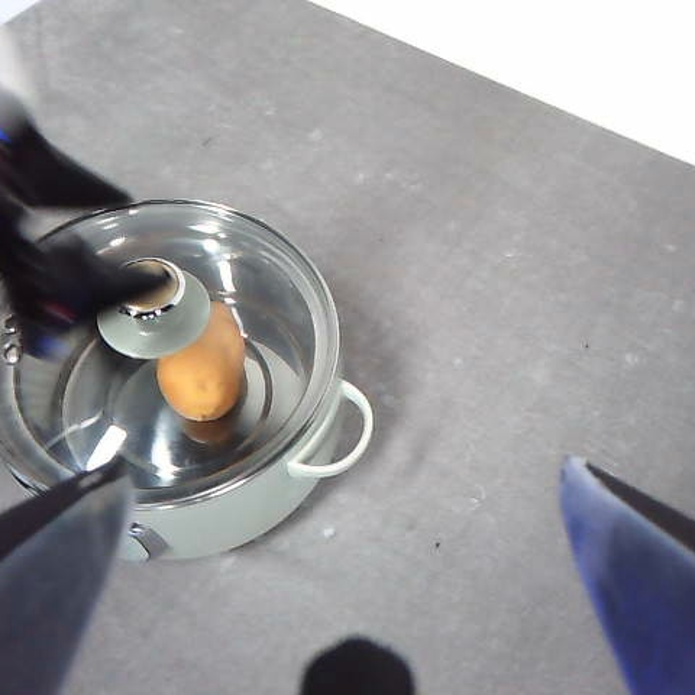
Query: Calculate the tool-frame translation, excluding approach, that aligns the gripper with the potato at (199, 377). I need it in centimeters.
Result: 10.7 cm to the left, then 12.0 cm down
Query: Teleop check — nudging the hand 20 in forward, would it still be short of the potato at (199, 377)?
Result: no
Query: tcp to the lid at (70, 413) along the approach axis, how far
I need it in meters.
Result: roughly 0.342 m
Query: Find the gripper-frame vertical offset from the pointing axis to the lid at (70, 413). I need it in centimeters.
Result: 16.2 cm down
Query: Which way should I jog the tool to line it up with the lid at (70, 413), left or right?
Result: left
